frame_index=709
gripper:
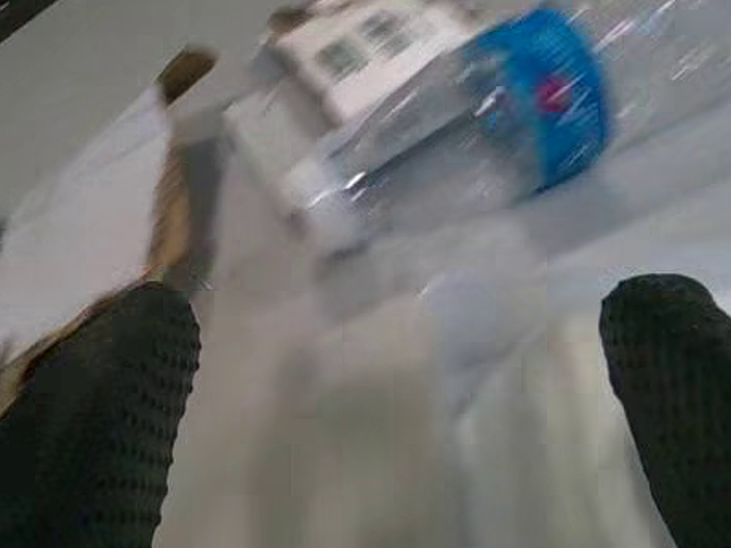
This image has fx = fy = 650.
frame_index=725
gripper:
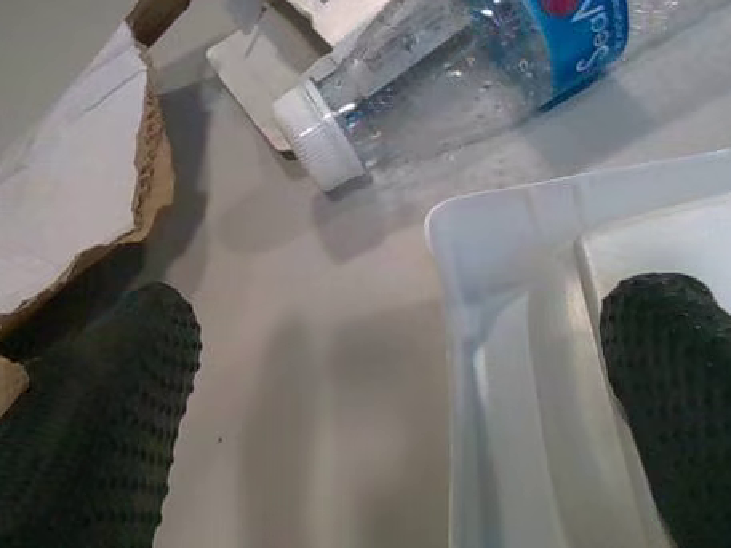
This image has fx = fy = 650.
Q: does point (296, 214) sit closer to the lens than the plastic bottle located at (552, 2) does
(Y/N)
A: N
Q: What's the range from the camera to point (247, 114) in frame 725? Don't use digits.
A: ten inches
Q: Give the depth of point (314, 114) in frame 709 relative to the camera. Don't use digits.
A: ten inches
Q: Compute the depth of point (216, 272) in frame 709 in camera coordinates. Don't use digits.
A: nine inches
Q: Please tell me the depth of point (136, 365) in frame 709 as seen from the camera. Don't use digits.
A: three inches
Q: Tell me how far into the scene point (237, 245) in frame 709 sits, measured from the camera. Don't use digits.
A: nine inches
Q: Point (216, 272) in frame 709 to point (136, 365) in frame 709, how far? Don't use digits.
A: six inches
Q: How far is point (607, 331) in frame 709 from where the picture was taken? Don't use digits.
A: four inches
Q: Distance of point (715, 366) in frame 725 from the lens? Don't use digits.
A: three inches
